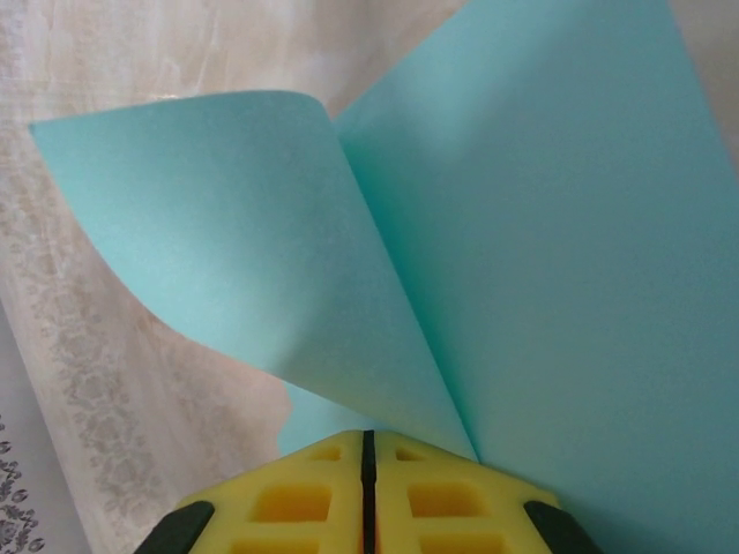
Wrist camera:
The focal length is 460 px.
Does the camera see the surface at 582,141 from a shorter distance than the surface at 385,230?

Yep.

What's the distance to the surface at 694,37 from the camera position?

44 mm from the camera.

Given the surface at 88,316 and the surface at 612,35, return the one farther from the camera.

The surface at 88,316, it's more distant.

At what distance from the camera does the surface at 579,89 appear?

Its depth is about 52 mm.

What's the z-distance of the surface at 237,225 from the camera?

Looks like 58 mm.

